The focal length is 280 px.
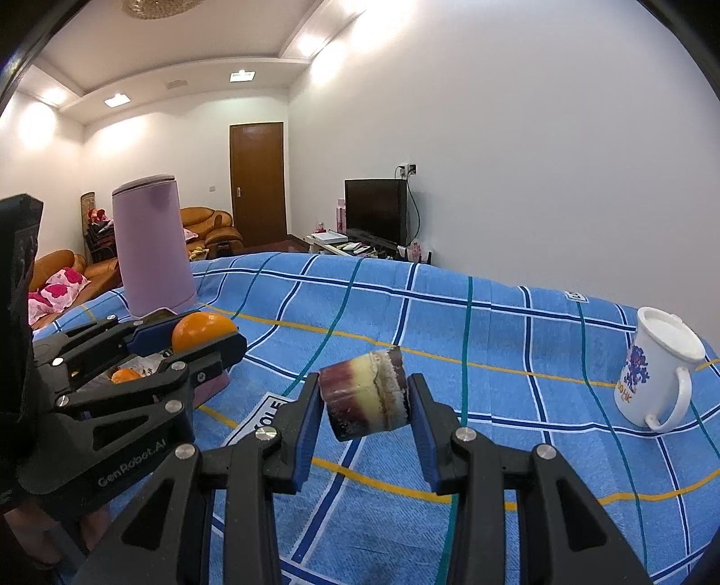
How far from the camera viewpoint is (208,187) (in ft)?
11.334

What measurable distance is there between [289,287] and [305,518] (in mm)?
307

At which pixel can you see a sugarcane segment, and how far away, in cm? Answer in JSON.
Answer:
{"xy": [366, 396], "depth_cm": 10.3}

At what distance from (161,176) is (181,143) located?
426.6 cm

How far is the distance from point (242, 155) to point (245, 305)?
4315 mm

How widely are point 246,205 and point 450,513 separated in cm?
457.7

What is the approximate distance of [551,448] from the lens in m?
0.062

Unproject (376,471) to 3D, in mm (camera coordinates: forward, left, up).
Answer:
(165, -9, -110)

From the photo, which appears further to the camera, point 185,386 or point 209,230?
point 209,230

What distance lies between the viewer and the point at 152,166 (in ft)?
9.198

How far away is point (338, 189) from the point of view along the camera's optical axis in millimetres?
2600

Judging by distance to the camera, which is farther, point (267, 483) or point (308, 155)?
point (308, 155)

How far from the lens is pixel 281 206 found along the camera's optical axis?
4.195m

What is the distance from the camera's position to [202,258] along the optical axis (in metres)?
2.024

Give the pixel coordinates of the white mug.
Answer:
[659, 365]

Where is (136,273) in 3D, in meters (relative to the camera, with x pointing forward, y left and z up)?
(0.320, 0.353, 0.057)

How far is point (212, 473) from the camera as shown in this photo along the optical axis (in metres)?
0.061

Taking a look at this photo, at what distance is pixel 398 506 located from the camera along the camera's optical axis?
0.459 feet

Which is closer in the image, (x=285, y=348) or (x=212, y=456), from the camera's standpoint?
(x=212, y=456)
